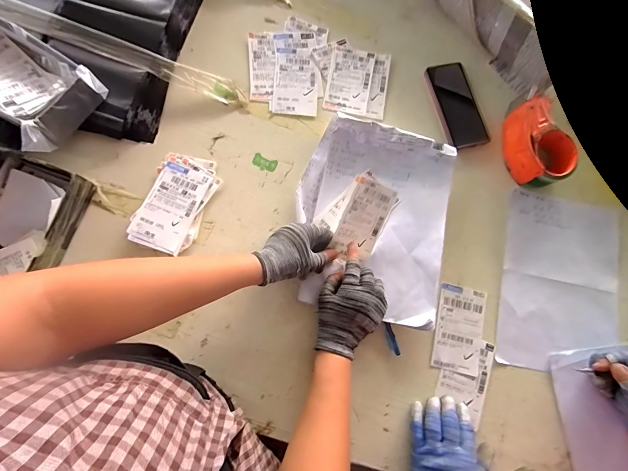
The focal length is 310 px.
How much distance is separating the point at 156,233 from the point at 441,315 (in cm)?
45.3

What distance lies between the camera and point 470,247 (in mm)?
507

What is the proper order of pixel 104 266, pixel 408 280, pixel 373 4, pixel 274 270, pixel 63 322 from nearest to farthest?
pixel 63 322 → pixel 104 266 → pixel 274 270 → pixel 408 280 → pixel 373 4

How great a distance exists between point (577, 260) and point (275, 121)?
55.1cm

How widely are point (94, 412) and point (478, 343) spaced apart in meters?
0.49

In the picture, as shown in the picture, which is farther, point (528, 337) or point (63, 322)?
point (528, 337)

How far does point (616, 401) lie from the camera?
443 mm

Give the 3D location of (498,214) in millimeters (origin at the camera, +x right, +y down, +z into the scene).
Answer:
(308, -35, 516)

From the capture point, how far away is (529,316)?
19.20 inches

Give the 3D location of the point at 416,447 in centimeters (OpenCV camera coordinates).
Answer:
(13.9, 28.9, 42.2)

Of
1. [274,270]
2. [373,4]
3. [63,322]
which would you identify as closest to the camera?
[63,322]

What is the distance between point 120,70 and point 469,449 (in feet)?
2.44

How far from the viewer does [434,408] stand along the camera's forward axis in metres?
0.44

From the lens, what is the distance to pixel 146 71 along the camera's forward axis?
0.49m

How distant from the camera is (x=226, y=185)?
1.627 ft

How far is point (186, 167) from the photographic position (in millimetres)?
494

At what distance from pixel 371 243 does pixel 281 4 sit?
1.511 feet

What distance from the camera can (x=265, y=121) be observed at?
524mm

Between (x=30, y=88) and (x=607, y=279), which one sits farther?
(x=607, y=279)

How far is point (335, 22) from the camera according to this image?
55.6 centimetres

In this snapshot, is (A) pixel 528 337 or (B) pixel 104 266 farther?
(A) pixel 528 337

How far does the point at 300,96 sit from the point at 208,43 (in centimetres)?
19.1

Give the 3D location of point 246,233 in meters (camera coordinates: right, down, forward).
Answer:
(-0.105, -0.003, 0.484)
